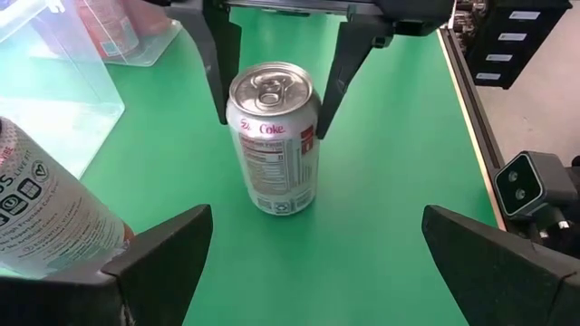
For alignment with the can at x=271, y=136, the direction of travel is left.
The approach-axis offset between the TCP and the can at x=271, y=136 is 3.4 inches.
